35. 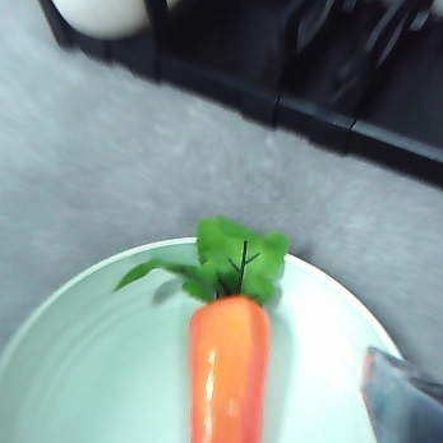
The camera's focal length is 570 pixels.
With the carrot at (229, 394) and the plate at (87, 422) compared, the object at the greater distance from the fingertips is the plate.
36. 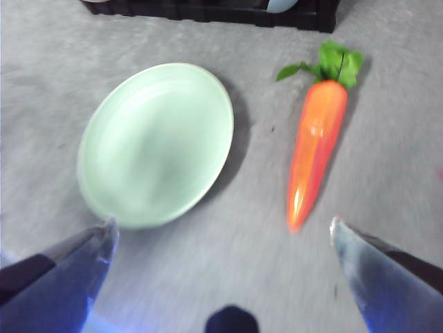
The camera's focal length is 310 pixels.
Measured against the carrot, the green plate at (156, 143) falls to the left in the image.
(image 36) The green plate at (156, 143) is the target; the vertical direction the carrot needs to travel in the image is down.
